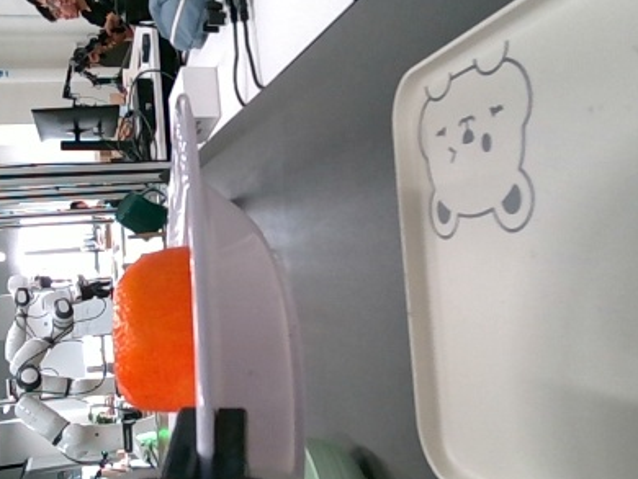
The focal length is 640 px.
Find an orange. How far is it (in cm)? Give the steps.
Location: (151, 293)
Edges: (149, 253), (156, 411)
Size in pixels = sqrt((156 - 149)^2 + (411 - 253)^2) = 158 px
Physical size: about 5.5 cm
Distance = focal length * physical size / size in pixels = 640 * 5.5 / 158 = 22.3 cm
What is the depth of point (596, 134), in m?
0.275
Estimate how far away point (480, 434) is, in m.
0.370
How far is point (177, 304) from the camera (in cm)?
21.3
